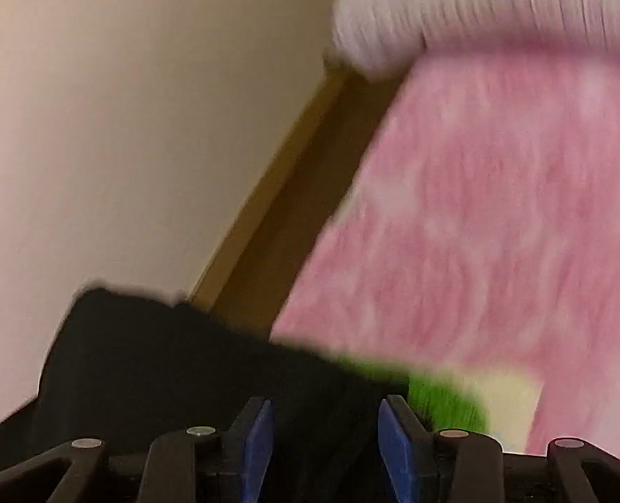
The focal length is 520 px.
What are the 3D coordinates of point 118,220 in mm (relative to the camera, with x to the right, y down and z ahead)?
(-478, -83, 1269)

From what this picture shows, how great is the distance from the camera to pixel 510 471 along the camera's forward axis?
3.34 inches

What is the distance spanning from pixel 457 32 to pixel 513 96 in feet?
0.378

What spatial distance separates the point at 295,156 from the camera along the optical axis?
1.656 m

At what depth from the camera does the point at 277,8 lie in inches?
60.18

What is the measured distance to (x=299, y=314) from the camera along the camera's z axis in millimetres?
521

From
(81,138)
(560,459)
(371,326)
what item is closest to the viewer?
(560,459)

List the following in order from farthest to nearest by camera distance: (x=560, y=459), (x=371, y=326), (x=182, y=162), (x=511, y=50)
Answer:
(x=182, y=162), (x=511, y=50), (x=371, y=326), (x=560, y=459)

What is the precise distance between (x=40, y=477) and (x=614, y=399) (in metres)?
0.363

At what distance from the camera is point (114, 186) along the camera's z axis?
1246 mm

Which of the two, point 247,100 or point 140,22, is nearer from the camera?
point 140,22

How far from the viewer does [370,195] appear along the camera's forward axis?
55.7cm

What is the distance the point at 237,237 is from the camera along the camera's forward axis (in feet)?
5.098

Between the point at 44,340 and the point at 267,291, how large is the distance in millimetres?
606

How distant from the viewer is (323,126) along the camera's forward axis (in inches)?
66.91

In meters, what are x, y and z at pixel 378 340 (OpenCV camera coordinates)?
(0.059, 0.077, 0.449)

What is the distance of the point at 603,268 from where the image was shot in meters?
0.378

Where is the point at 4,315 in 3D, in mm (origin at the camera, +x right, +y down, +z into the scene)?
(-702, 135, 1067)

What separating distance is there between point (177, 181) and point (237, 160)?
213 millimetres

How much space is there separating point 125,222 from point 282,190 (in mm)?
530

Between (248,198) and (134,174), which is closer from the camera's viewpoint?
(134,174)

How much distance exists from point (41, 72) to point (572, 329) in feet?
3.829
